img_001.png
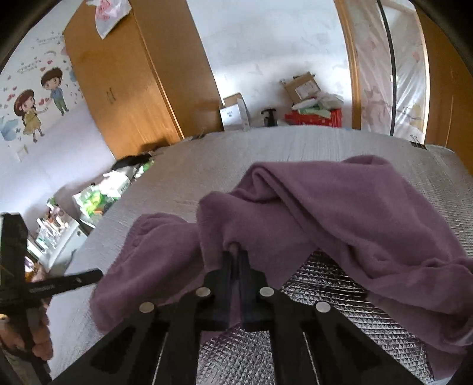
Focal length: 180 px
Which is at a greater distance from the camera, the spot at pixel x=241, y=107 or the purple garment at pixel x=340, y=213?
the spot at pixel x=241, y=107
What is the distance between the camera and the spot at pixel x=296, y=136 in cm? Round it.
35 centimetres
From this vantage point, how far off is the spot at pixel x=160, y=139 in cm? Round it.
94 centimetres
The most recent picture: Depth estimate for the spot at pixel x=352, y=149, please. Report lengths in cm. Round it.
27 centimetres
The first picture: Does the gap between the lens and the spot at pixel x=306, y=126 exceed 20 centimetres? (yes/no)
yes
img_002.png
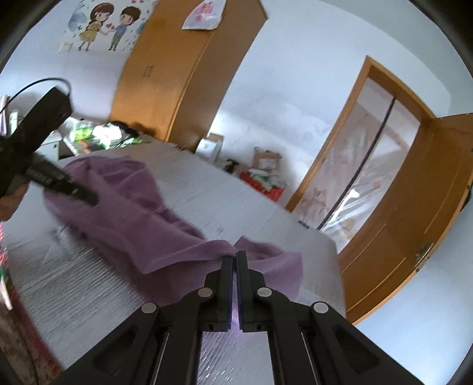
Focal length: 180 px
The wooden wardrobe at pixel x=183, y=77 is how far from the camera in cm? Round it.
90 centimetres
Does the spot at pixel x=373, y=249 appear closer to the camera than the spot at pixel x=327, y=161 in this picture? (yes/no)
yes
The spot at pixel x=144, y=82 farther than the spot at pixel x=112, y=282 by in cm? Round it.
79 centimetres
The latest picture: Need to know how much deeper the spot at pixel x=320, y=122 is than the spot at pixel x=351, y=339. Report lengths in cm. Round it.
117 centimetres
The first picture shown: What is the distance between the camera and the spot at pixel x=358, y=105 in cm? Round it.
85 centimetres
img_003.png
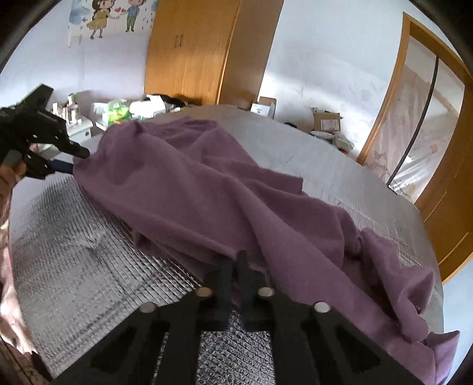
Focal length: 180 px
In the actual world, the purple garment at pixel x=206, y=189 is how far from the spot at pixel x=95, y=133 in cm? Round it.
95 centimetres
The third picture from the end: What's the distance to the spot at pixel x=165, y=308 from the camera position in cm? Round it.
7 centimetres
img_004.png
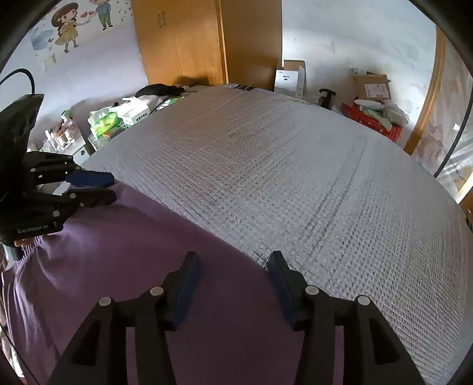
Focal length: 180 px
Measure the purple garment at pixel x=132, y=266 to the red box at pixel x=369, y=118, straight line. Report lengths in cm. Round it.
96 centimetres
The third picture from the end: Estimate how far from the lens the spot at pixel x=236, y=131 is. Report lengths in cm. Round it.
149 centimetres
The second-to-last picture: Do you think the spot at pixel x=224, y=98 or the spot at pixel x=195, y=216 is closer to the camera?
the spot at pixel x=195, y=216
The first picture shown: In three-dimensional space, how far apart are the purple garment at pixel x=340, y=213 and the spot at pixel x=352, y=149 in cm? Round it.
24 centimetres
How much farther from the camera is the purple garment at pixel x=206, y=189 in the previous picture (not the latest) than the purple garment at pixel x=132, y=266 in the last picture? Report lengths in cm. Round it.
4 centimetres
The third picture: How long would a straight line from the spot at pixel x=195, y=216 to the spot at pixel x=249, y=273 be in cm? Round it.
7 centimetres
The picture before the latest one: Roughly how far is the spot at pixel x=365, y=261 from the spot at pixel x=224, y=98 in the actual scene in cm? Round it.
113 centimetres
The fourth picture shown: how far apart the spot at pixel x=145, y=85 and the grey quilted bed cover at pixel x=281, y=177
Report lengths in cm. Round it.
147 centimetres
